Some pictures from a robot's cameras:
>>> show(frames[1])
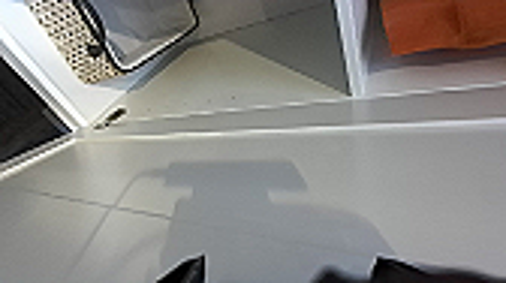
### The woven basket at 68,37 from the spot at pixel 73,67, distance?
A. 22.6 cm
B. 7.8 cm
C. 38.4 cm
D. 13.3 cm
B.

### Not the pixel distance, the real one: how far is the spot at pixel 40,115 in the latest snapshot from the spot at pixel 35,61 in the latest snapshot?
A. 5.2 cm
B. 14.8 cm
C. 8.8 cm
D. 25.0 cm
B.

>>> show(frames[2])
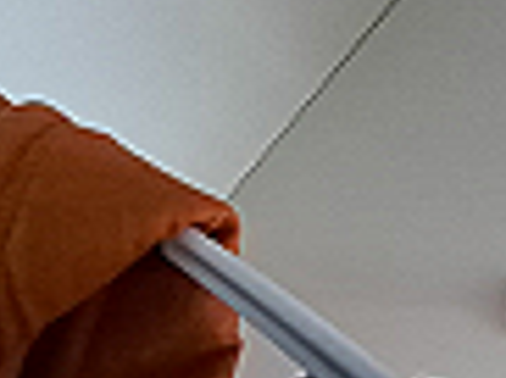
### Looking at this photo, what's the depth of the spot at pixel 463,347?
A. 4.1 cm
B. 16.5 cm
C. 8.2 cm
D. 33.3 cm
D.

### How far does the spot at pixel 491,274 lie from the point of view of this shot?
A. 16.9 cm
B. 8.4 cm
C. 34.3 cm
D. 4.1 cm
C.

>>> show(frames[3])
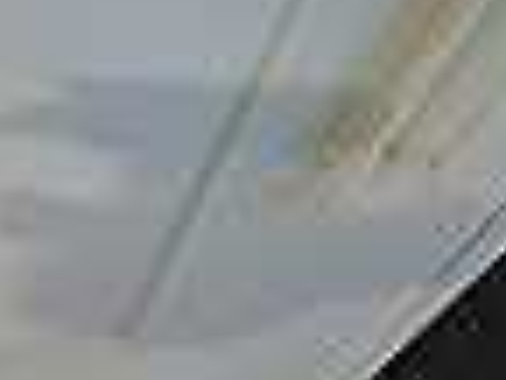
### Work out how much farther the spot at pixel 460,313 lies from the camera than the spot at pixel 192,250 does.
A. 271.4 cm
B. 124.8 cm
B.

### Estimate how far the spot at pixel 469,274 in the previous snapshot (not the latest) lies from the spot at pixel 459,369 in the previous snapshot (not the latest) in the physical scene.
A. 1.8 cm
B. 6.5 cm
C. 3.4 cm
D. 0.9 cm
B.

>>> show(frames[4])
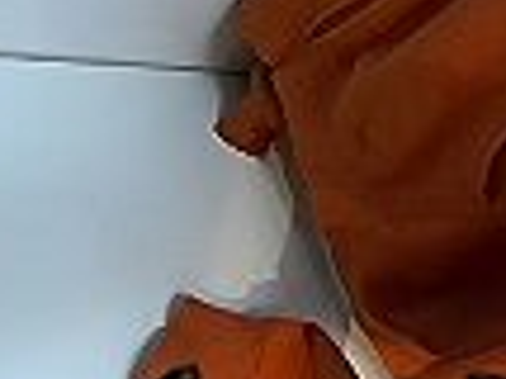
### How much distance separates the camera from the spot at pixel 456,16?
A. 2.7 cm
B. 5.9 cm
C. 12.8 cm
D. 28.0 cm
D.

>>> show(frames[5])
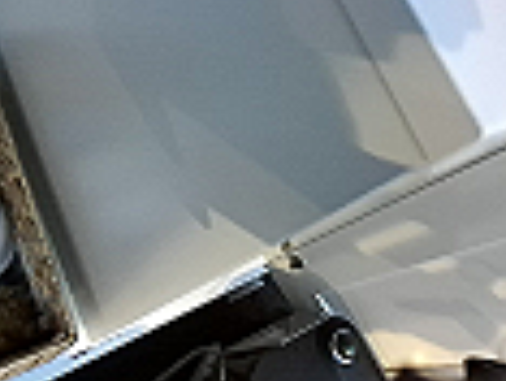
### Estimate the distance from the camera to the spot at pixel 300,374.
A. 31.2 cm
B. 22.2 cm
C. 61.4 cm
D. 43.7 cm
C.

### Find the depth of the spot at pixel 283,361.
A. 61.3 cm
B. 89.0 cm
A.

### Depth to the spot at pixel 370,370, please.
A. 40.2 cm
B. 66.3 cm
B.

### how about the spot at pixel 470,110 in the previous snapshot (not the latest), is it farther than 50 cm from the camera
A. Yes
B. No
B.

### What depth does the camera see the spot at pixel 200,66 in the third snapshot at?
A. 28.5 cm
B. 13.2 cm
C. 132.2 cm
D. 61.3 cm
A.

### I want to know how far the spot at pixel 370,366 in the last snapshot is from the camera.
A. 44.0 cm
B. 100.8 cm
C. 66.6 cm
C.

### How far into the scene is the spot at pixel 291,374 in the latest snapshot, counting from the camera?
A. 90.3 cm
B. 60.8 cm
B.

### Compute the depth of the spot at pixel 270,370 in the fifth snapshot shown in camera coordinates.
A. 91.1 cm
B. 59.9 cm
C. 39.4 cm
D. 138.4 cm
B.

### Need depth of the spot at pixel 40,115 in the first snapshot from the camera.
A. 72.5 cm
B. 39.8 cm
A.

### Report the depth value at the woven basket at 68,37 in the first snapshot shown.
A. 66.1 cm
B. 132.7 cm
A.

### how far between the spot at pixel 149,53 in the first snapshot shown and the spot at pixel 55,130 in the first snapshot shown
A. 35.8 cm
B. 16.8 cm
A.

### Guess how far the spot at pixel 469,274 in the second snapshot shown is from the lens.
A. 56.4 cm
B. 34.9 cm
B.

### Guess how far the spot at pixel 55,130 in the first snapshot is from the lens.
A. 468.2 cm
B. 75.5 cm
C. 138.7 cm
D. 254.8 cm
B.

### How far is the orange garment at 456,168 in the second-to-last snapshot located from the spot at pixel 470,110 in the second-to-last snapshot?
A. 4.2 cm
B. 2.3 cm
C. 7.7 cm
A.

